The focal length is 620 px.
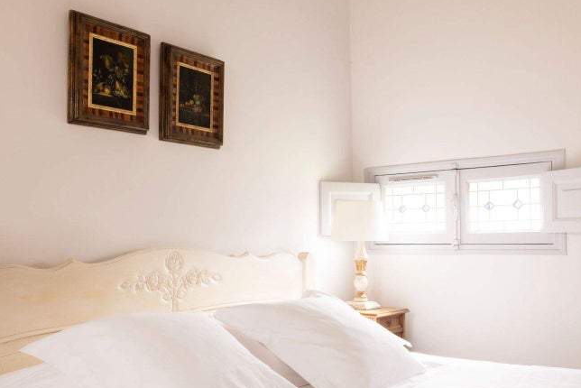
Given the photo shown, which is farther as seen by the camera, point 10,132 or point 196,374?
point 10,132

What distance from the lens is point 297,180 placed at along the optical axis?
3.73 metres

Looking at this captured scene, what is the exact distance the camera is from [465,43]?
384 cm

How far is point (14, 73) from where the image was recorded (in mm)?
2327

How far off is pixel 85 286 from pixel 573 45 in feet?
9.25

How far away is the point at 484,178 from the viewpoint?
3722 millimetres

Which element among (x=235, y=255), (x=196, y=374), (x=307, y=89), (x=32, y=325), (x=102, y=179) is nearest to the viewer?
(x=196, y=374)

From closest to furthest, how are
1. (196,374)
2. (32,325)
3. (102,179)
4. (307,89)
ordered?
1. (196,374)
2. (32,325)
3. (102,179)
4. (307,89)

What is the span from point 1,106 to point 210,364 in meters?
1.23

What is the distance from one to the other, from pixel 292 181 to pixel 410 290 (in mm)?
1055

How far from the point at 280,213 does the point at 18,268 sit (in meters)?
1.65

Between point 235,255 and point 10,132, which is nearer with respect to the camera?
point 10,132

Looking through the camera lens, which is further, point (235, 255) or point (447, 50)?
point (447, 50)

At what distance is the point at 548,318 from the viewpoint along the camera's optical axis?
11.3ft

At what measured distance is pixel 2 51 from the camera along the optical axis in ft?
7.52

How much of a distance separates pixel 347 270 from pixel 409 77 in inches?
51.7

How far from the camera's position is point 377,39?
4.20 m

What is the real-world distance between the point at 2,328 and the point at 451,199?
2654 mm

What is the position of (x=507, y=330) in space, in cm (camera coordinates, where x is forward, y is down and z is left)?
(357, 79, -126)

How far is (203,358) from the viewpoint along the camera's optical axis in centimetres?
194

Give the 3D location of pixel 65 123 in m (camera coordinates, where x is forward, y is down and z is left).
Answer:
(2.48, -0.28, 0.90)

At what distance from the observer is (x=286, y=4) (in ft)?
12.2

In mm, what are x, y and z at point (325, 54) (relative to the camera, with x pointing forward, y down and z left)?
(4048, -887, -220)
